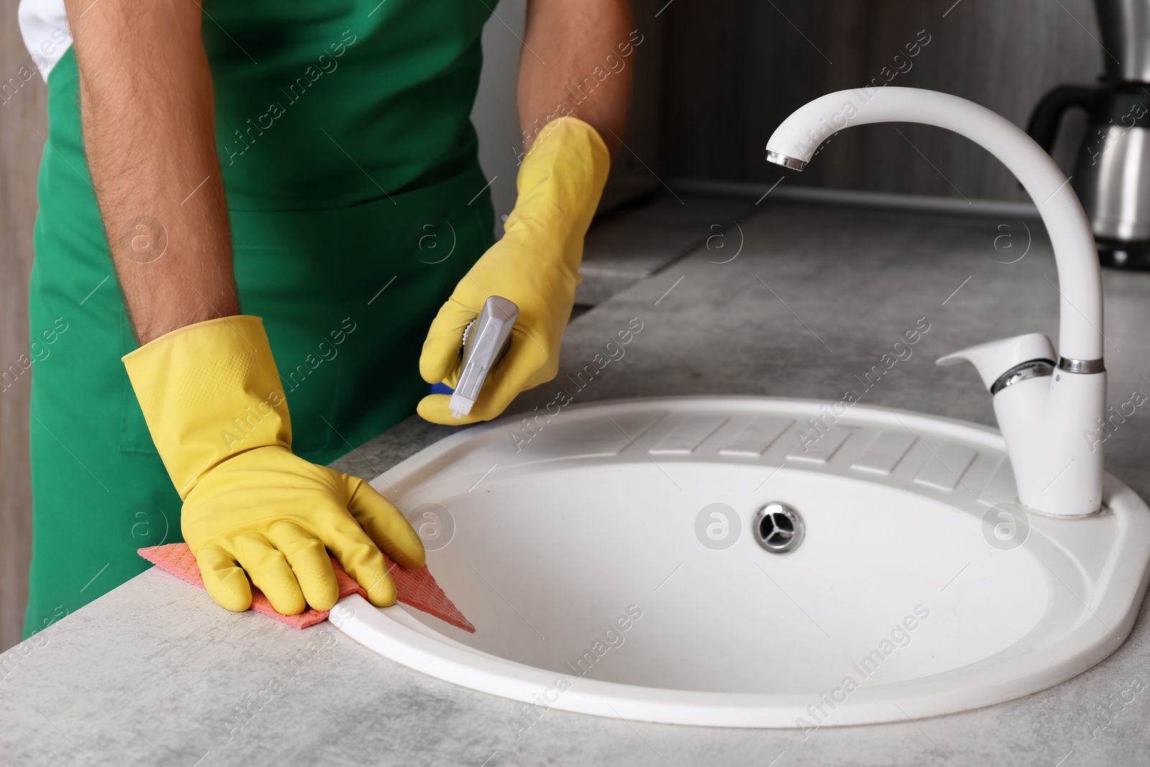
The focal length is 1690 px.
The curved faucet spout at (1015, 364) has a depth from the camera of 106.5 cm.
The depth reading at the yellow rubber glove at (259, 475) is 99.0 cm.
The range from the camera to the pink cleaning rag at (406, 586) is 97.7 cm.
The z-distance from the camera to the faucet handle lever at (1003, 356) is 107.3 cm.
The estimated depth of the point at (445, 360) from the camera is 112.5 cm.
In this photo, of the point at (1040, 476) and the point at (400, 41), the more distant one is the point at (400, 41).
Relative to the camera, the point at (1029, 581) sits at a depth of 100.8 cm.
